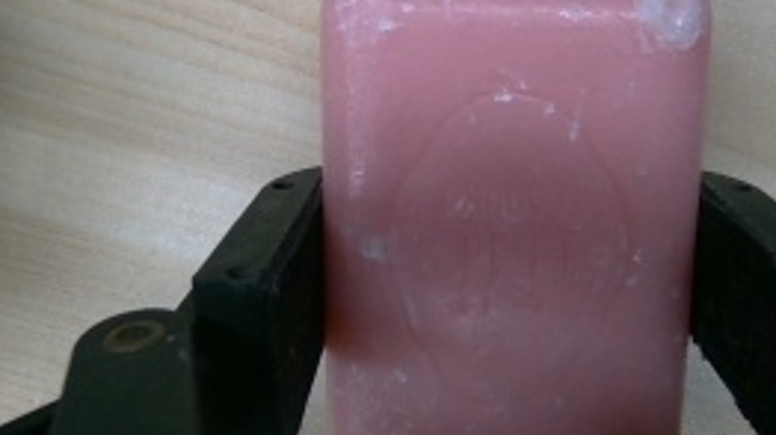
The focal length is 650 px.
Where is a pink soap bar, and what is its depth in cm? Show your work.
Location: (516, 66)
Edges: (327, 224), (694, 224)
Size in pixels = 694 - 327 = 367 px
Physical size: about 4.6 cm
Depth = focal length * physical size / size in pixels = 650 * 4.6 / 367 = 8.1 cm
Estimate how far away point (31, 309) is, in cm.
12.4
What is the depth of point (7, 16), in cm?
11.5
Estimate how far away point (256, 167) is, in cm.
11.8
